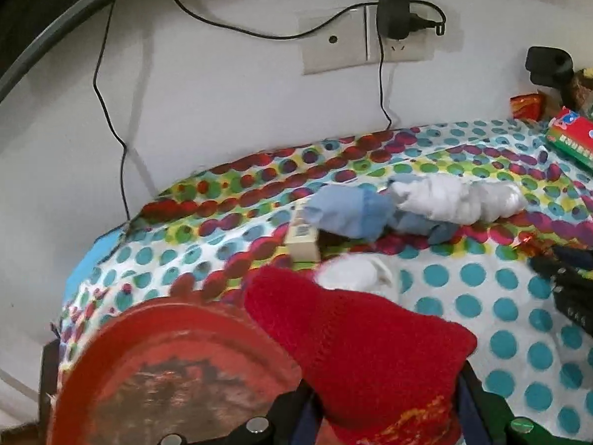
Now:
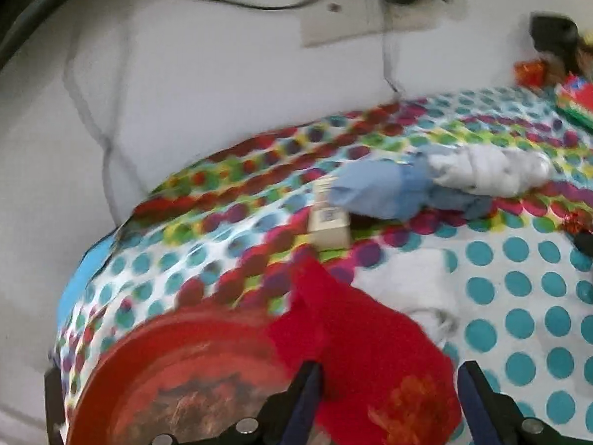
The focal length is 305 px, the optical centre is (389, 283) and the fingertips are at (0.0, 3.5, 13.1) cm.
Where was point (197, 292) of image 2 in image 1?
[187, 286]
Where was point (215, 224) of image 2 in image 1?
[211, 229]
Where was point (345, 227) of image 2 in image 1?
[314, 243]
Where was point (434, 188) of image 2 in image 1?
[398, 213]
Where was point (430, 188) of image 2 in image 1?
[394, 212]
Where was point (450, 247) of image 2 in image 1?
[408, 267]
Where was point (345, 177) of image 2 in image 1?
[317, 198]
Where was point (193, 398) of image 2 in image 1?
[169, 375]
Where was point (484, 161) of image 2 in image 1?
[441, 189]
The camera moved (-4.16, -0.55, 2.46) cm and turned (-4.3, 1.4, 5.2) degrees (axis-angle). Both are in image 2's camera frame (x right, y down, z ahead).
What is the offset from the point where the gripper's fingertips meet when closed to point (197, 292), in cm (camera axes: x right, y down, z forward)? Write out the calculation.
Same point in image 1: (187, 286)
Lens distortion: too large to triangulate
Estimated depth ≈ 23.0 cm
Right of the camera ≈ -17.0 cm
Down from the camera ≈ 0.8 cm
From the fingertips = (right, down, depth) − fingertips = (-17.0, 0.8, 23.0) − (0.0, 3.5, 13.1) = (-17.0, -2.7, 9.9) cm
Would closing now pinch that exact spot? no
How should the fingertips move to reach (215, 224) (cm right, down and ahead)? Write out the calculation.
Same point in image 1: (211, 229)
Lens distortion: too large to triangulate
Estimated depth ≈ 27.1 cm
Right of the camera ≈ -17.9 cm
Down from the camera ≈ -6.0 cm
From the fingertips = (right, down, depth) − fingertips = (-17.9, -6.0, 27.1) − (0.0, 3.5, 13.1) = (-17.9, -9.5, 14.0) cm
Would closing now pinch that exact spot? no
